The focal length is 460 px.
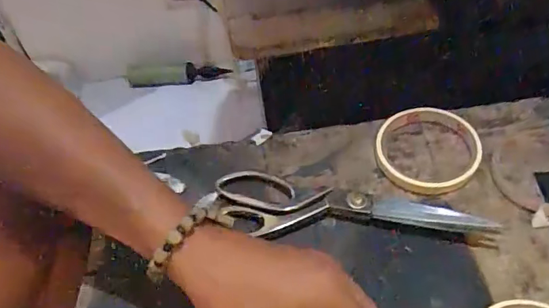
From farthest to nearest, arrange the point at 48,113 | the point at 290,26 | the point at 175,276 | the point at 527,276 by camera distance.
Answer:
the point at 290,26, the point at 527,276, the point at 48,113, the point at 175,276

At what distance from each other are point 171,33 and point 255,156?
0.836m

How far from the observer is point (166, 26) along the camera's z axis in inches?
45.85

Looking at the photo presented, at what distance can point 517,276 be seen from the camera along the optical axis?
0.335 metres

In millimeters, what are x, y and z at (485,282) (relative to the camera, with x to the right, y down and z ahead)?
(154, 94, 334)

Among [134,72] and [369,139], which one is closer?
[369,139]

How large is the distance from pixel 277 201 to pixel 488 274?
17.2 cm

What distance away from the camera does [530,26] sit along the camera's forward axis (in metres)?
0.506

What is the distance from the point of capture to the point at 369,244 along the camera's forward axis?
36.1 centimetres

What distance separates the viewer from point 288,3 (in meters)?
0.513

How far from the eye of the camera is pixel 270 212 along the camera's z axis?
382 mm

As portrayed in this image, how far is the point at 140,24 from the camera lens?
3.910 ft

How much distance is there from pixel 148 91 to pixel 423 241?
92.5 centimetres

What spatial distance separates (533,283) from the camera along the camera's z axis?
331mm

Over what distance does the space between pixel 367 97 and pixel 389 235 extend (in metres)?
0.281

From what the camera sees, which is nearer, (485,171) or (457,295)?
(457,295)

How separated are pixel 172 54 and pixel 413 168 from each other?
0.968m

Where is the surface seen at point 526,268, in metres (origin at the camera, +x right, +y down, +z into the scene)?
(0.186, 0.084, 0.339)

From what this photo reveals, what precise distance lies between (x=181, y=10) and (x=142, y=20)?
0.140 metres

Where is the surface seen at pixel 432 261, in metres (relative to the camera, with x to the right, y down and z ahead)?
(0.120, 0.081, 0.348)

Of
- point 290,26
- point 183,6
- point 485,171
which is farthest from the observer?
point 183,6

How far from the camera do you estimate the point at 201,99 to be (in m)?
1.137

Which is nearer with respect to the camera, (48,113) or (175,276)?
(175,276)
